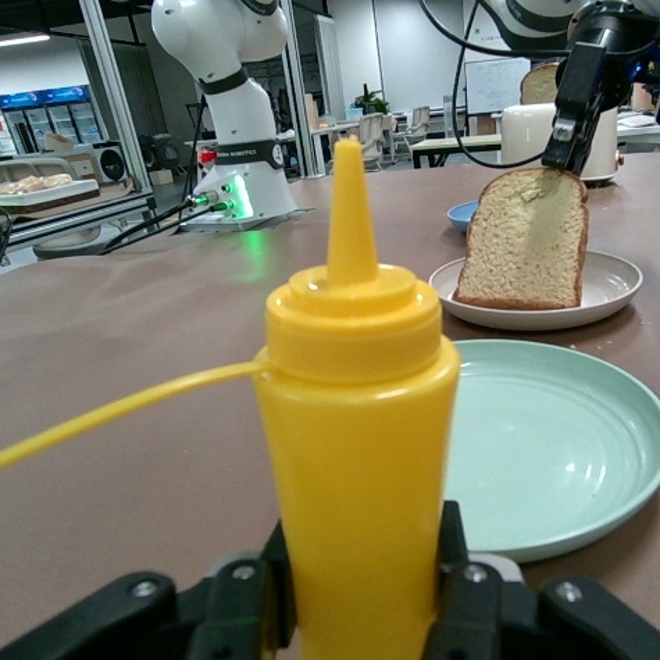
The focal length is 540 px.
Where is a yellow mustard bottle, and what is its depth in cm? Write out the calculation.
Pixel: (357, 385)
Endpoints: (258, 397), (451, 415)
Span in the image = √((451 - 258)² + (415 - 397)²) = 194 px
Real span ≈ 3.7 cm
Depth = focal length × real span / span in the image = 540 × 3.7 / 194 = 10.3 cm
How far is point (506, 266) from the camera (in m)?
0.490
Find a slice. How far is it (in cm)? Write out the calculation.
Pixel: (527, 236)
Endpoints: (468, 233), (586, 245)
Span in the image = √((586 - 468)² + (245 - 233)²) = 119 px
Real span ≈ 10.9 cm
Depth = focal length × real span / span in the image = 540 × 10.9 / 119 = 49.5 cm
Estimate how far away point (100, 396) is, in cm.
41.3
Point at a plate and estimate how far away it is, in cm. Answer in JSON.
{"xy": [562, 450], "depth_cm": 29.3}
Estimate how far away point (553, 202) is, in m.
0.483
